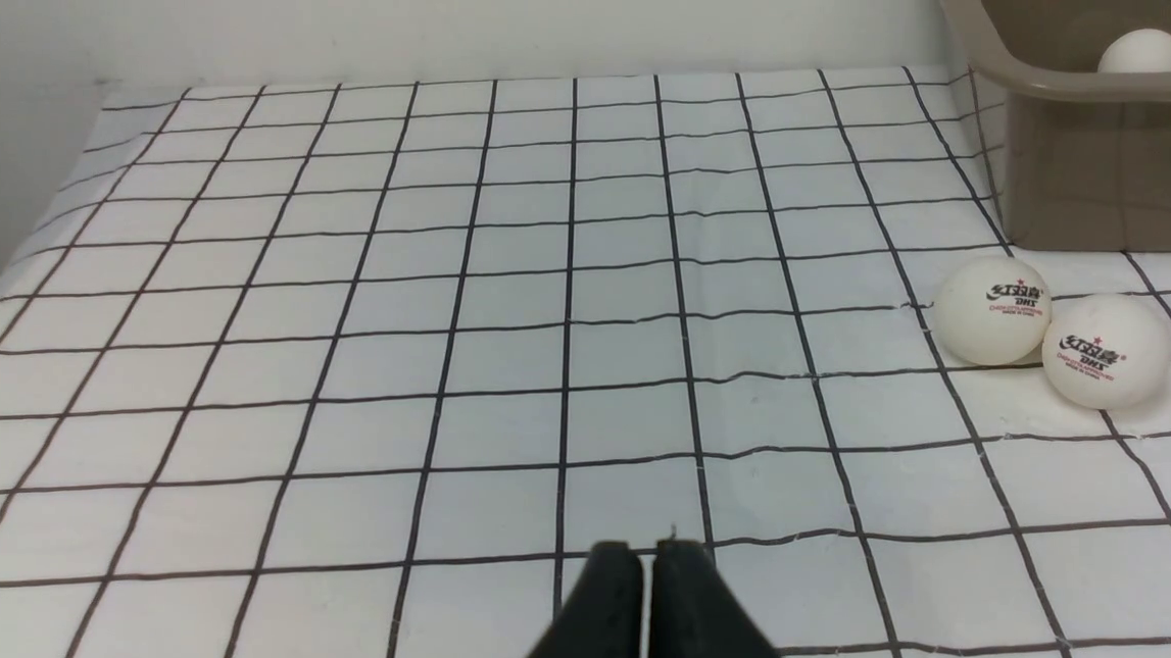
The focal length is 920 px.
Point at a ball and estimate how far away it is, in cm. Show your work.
Pixel: (991, 302)
Endpoints: (934, 310), (1050, 310)
Size in pixels = 1050 - 934 = 116 px
Real size: about 3.9 cm
Depth = focal length * real size / size in pixels = 920 * 3.9 / 116 = 30.9 cm
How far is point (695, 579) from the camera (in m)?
0.101
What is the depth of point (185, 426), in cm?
33.4
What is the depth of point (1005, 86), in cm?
33.4
